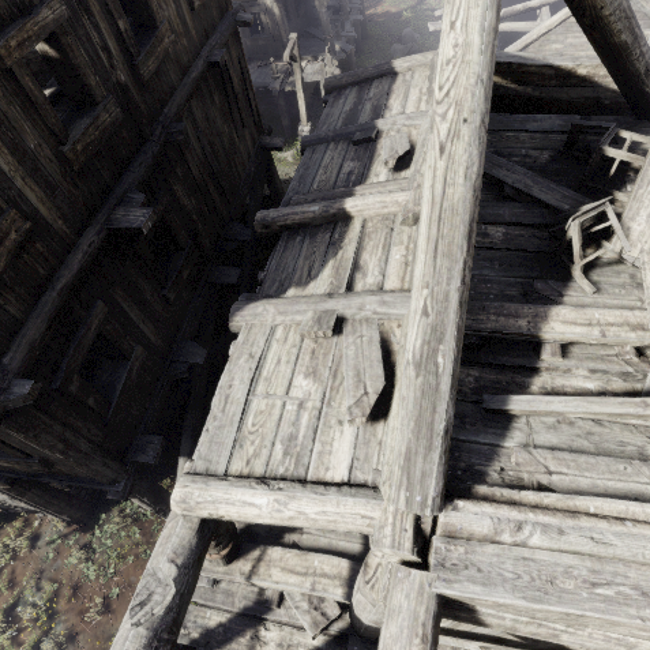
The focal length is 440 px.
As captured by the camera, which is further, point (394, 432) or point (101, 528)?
point (101, 528)

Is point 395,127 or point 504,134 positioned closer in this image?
point 504,134

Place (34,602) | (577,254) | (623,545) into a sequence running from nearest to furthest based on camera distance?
(623,545) → (577,254) → (34,602)

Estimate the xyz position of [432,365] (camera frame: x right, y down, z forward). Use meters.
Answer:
(0.84, 0.32, 3.31)

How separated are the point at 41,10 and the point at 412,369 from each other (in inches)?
224

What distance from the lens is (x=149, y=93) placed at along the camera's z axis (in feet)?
23.7

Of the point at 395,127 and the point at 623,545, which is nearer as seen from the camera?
the point at 623,545

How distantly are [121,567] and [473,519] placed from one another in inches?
324

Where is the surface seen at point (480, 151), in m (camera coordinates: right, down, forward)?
(1.22, -1.34, 3.42)

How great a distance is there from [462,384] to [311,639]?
13.5ft

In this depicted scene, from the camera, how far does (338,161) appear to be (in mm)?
7354

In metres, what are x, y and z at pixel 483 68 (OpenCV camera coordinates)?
(1.23, -1.97, 3.42)

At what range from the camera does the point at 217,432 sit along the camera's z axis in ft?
15.1

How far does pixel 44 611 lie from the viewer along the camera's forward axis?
27.6 feet

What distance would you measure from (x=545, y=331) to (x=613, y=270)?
127 centimetres

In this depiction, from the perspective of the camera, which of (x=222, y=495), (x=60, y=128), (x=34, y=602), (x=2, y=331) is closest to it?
(x=222, y=495)

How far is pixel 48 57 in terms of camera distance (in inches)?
225

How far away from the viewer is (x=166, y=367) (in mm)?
7959

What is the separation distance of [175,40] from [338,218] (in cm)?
454

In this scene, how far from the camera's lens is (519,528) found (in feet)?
10.6

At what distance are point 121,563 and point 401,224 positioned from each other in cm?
845

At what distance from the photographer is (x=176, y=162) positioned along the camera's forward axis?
26.2 ft

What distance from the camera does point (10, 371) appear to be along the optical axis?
486 cm
